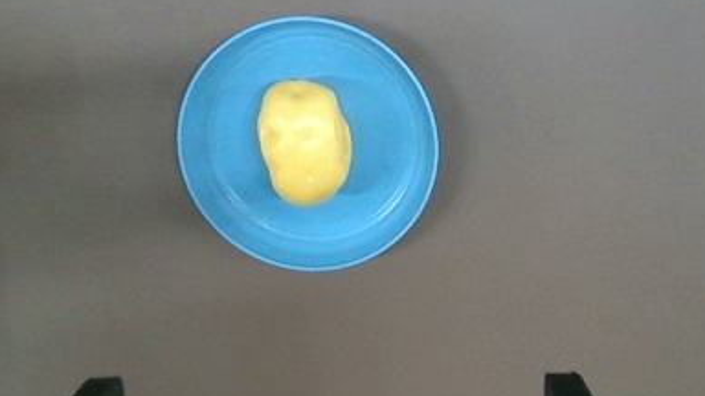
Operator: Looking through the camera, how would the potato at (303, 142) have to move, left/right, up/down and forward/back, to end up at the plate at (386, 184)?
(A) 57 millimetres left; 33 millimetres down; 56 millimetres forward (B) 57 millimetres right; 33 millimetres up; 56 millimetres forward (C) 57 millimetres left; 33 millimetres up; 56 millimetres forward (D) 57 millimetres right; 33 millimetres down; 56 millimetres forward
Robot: D
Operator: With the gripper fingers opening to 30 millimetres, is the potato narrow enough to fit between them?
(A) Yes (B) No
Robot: B
